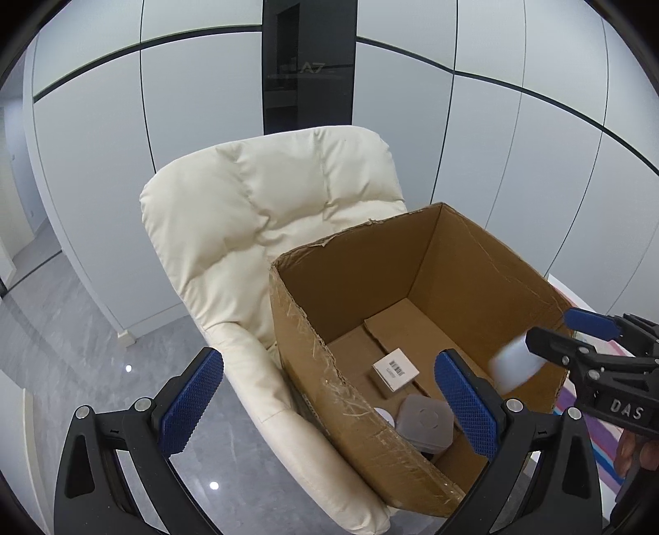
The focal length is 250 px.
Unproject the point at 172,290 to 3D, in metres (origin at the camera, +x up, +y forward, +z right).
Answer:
(-0.049, 0.856, -0.608)

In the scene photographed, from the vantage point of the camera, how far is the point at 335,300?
33.6cm

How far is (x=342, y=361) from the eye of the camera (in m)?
0.387

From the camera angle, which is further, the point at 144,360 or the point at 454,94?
the point at 454,94

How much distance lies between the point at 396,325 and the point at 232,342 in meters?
0.283

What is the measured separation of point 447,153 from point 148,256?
1.623 meters

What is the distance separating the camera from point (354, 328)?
43.4 cm

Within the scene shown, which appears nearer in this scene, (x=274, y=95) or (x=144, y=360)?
(x=274, y=95)

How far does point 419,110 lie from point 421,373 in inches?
48.84

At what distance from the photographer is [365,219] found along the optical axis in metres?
0.506

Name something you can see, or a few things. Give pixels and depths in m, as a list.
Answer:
- grey square case (424,420): 0.286 m
- cream armchair (255,222): 0.400 m
- open cardboard box (301,329): 0.191 m
- small white carton (394,369): 0.332 m

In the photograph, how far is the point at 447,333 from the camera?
1.433 feet

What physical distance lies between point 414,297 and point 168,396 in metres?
0.475

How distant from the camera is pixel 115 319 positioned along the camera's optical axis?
0.734m

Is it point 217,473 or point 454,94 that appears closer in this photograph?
point 217,473

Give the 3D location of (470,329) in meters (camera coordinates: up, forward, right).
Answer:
(-0.090, 0.388, 0.250)

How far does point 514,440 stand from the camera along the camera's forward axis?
4.5 cm

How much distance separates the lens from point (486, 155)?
1.083m
